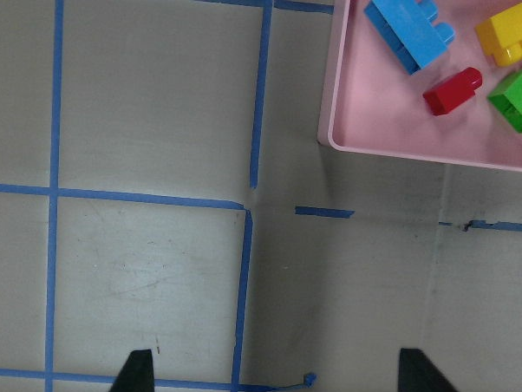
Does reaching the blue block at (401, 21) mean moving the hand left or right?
Right
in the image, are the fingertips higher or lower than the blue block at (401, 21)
Lower
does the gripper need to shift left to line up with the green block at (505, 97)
No
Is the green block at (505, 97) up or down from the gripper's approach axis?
Up
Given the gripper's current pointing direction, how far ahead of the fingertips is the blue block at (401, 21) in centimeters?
31 cm
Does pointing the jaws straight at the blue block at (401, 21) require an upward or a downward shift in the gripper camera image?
Up
